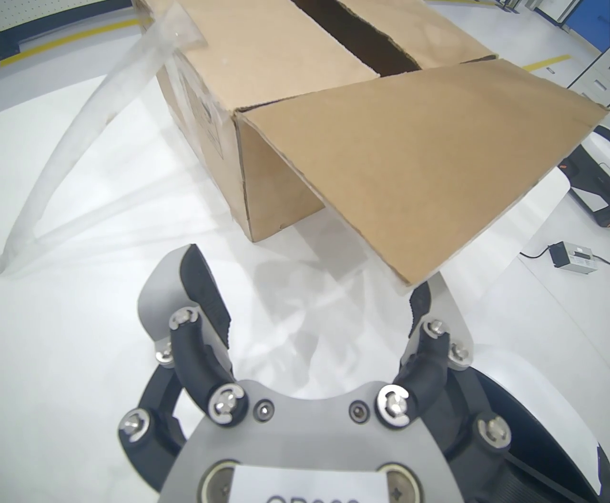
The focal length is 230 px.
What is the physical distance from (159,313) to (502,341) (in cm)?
122.7

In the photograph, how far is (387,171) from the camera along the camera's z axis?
10.4cm

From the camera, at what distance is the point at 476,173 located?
109 millimetres

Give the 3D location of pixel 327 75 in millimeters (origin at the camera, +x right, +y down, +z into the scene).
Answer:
(10, -116, 147)

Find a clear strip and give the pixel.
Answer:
[81, 147]

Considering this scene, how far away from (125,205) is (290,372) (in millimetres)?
264

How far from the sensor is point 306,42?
0.529ft

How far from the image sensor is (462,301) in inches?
10.97

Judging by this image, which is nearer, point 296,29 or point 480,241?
point 296,29

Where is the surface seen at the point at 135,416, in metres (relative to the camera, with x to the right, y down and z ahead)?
(-0.055, 0.051, 0.066)

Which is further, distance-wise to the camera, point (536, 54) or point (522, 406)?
point (536, 54)

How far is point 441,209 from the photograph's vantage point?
94 millimetres

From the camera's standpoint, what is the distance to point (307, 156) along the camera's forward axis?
0.337ft

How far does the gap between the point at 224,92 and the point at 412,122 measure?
108mm

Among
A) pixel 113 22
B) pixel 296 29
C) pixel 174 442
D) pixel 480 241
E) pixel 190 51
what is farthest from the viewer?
pixel 113 22

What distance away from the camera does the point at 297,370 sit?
22.1 cm

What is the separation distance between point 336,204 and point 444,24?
12.10 inches

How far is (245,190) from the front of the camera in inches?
6.95
